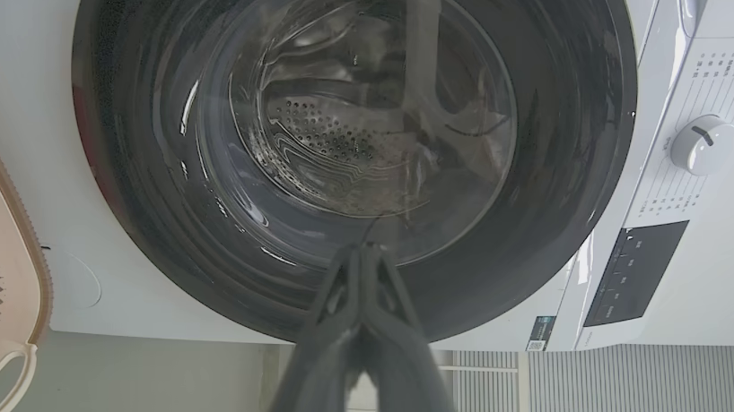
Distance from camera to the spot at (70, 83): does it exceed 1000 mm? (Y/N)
N

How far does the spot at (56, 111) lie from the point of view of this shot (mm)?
444 mm

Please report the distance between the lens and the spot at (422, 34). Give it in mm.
412 mm

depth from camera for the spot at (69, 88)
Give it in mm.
430 mm

